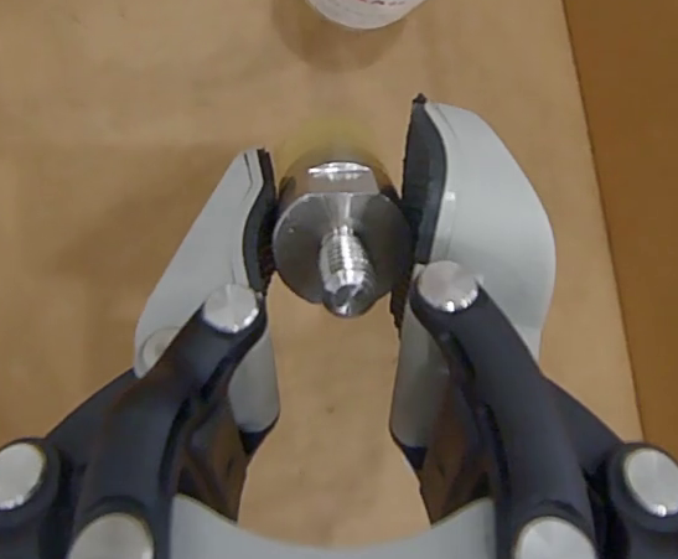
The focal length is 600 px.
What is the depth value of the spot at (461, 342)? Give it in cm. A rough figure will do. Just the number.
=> 9
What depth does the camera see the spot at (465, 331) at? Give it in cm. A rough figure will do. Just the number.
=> 9
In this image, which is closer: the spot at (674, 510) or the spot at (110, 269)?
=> spot at (674, 510)
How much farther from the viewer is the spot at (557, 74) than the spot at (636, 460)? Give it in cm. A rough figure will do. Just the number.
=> 10
